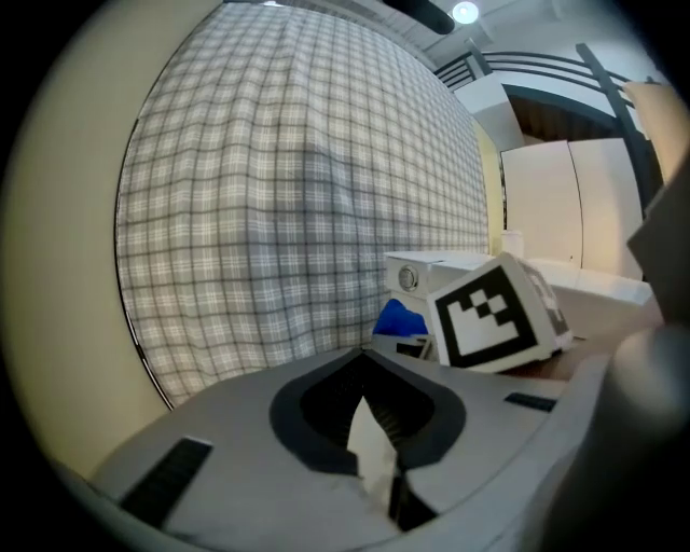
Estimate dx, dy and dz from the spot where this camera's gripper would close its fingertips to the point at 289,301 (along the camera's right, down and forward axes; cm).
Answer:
(-16.0, 1.4, 27.9)

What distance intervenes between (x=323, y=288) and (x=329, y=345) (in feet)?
0.578

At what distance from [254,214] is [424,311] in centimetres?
40.0

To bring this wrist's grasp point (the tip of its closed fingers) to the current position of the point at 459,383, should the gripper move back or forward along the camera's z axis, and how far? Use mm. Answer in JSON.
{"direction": "back", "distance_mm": 50}

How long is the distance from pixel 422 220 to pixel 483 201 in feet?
2.759

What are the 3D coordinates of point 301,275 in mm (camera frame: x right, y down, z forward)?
(-124, 3, 399)

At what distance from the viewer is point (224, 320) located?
317mm

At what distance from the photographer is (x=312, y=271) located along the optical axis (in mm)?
407

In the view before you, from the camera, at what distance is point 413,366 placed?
8.2 centimetres

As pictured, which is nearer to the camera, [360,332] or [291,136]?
[291,136]

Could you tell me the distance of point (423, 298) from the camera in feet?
0.864

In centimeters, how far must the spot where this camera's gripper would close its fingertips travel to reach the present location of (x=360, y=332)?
40.2

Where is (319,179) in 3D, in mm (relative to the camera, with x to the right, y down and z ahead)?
(-77, -239, 370)

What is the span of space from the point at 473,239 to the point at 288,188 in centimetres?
103.9

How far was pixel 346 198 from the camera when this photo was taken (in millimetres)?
416

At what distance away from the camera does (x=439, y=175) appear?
612 millimetres

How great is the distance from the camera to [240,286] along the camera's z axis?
323mm

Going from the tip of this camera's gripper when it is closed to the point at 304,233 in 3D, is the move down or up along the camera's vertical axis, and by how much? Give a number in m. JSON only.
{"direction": "up", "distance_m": 0.154}

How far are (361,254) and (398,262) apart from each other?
172mm

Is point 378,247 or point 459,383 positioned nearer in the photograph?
point 459,383

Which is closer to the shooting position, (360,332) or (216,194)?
(216,194)

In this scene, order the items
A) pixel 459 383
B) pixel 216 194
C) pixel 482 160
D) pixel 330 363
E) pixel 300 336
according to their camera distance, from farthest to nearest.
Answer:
1. pixel 482 160
2. pixel 300 336
3. pixel 216 194
4. pixel 330 363
5. pixel 459 383

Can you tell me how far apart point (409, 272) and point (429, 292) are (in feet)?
0.171

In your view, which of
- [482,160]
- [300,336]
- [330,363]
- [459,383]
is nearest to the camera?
[459,383]

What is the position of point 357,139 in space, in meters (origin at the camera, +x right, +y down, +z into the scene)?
(0.021, -0.405, 0.404)

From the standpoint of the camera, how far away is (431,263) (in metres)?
0.241

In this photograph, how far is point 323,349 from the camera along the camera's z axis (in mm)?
448
